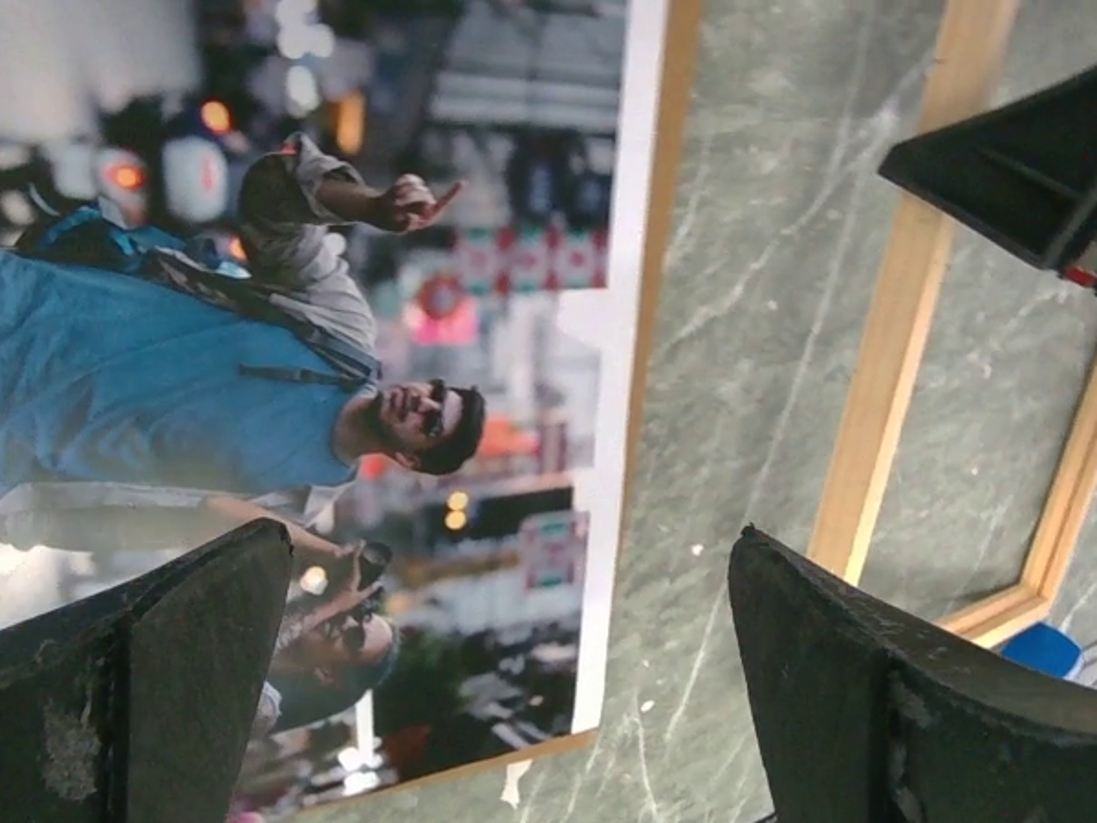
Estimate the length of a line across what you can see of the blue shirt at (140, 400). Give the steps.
True span: about 7.1 cm
Opposite edges: (140, 279), (140, 482)
Apparent span = 482 - 279 = 203 px
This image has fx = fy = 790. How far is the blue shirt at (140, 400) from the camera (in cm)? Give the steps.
Distance from the camera = focal length * true span / apparent span = 790 * 7.1 / 203 = 27.6 cm
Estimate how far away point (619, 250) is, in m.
0.34
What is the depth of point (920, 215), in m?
0.31
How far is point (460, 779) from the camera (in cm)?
39.7
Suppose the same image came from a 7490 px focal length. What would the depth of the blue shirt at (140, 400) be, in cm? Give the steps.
Distance from the camera = focal length * true span / apparent span = 7490 * 7.1 / 203 = 262.0 cm
